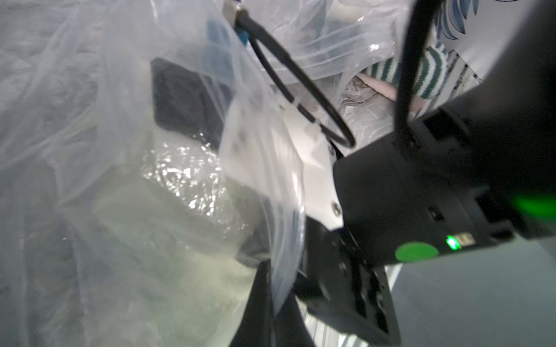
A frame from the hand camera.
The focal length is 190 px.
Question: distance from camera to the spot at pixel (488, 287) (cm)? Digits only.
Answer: 32.0

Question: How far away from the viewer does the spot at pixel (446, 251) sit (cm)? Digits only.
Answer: 8.2

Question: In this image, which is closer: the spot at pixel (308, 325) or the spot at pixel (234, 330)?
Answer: spot at pixel (234, 330)

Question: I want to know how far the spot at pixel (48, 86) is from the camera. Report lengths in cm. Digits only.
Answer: 21.8

